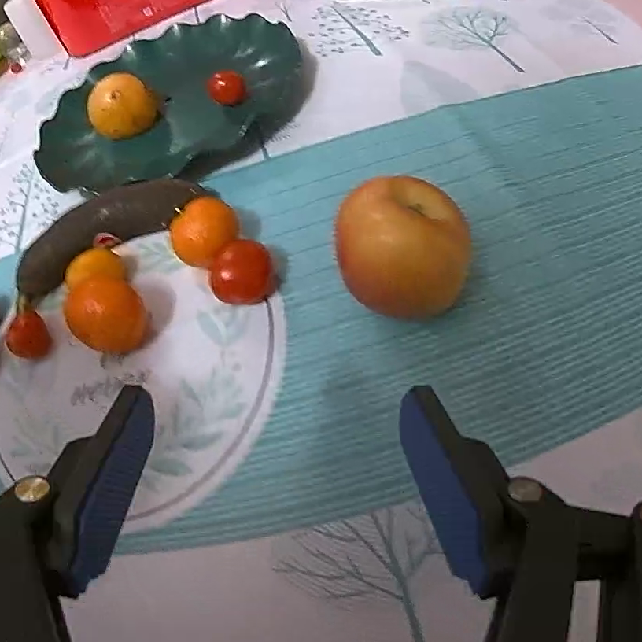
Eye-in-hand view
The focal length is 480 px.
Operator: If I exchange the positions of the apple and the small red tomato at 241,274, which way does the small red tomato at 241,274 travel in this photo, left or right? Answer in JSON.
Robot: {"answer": "right"}
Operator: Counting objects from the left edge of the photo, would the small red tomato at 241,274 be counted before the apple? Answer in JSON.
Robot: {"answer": "yes"}
